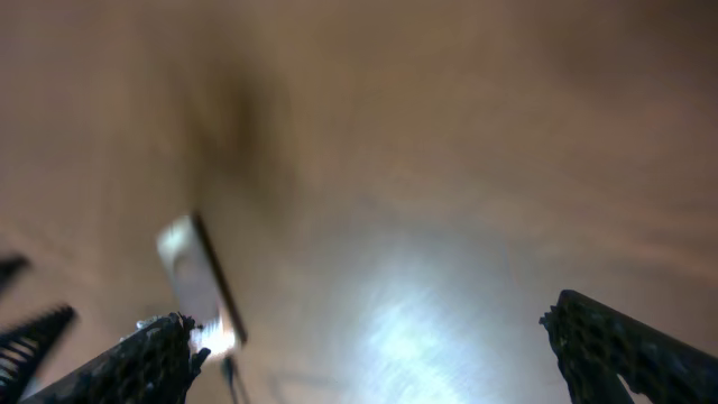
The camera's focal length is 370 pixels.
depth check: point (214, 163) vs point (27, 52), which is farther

point (27, 52)

